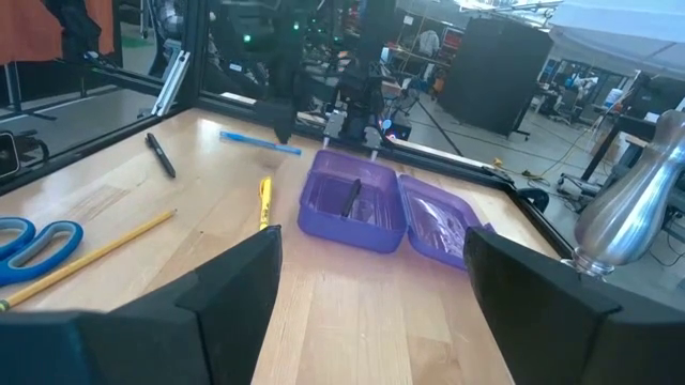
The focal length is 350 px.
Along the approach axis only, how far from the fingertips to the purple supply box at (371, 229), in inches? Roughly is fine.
Approx. 11 inches
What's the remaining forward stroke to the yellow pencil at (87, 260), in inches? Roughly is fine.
Approx. 6 inches
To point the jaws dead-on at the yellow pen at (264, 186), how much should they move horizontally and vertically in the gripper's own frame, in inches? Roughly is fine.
Left 5 inches / down 4 inches
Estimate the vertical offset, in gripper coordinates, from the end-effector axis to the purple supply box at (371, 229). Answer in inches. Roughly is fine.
Down 5 inches
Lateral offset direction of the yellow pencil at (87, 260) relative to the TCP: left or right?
Left
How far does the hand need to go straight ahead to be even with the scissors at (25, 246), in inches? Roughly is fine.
Approx. 6 inches
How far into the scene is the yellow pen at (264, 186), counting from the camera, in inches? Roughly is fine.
Approx. 19 inches
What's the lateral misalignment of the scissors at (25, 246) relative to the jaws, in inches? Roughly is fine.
Left 11 inches
